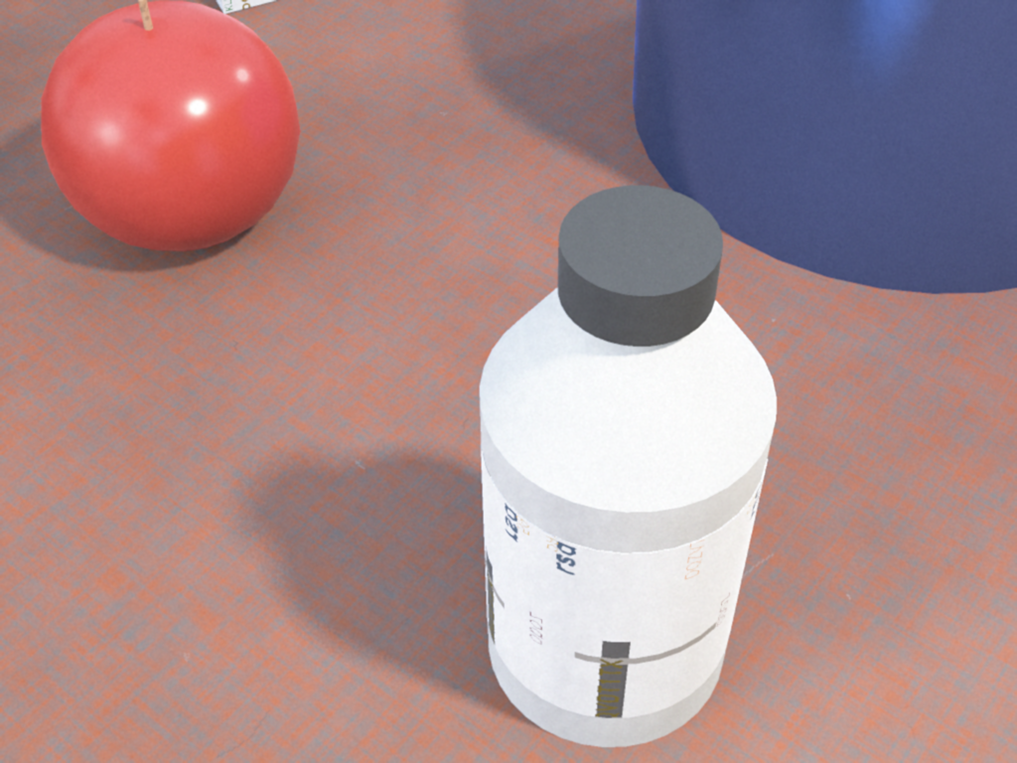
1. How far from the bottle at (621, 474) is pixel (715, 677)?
10.1 cm
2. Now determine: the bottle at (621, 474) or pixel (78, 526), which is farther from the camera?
pixel (78, 526)
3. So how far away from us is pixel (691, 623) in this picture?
29.6 cm
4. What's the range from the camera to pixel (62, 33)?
53.6 cm
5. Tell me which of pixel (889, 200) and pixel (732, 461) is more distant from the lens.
pixel (889, 200)
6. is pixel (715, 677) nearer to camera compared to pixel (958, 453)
yes
